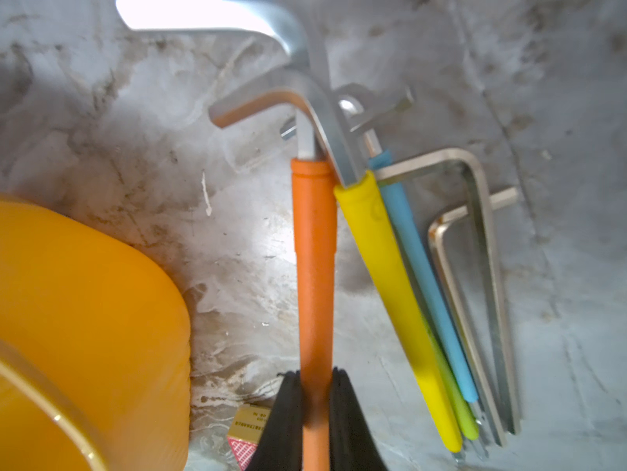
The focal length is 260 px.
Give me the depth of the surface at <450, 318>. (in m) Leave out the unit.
0.106
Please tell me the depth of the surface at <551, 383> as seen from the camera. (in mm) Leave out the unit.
107
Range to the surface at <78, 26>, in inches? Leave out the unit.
3.8
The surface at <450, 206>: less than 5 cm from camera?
no
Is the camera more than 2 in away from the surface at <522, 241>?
yes
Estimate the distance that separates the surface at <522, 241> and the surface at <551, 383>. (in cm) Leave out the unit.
6.5
